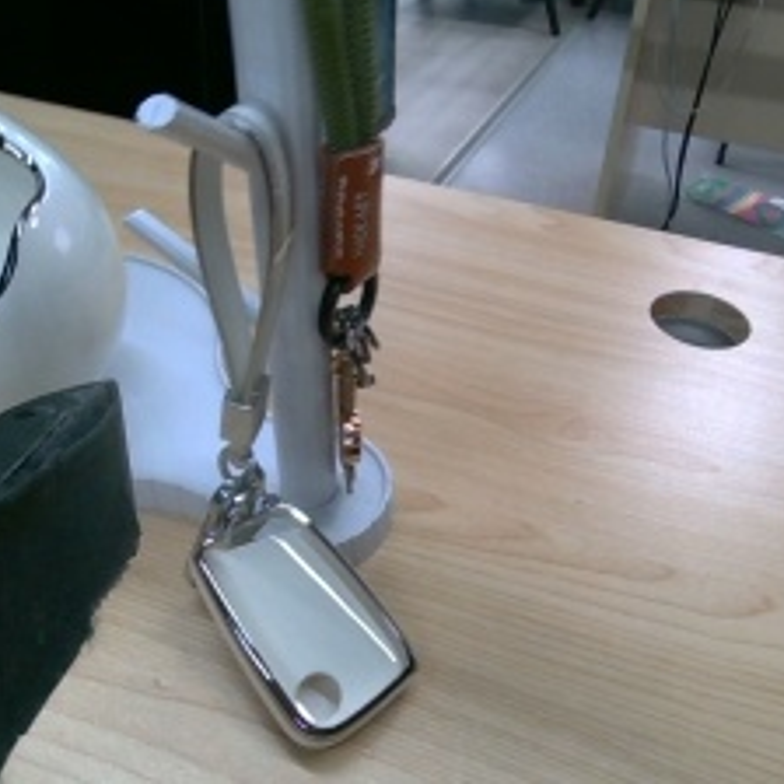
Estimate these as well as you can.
- What gripper opening do I need for the white key fob? No need to be exact. Don't use digits.
- Four centimetres.
- Tell me the distance from the viewpoint to the white key fob. No need to be exact. Don't use digits.
- Twenty-one centimetres.
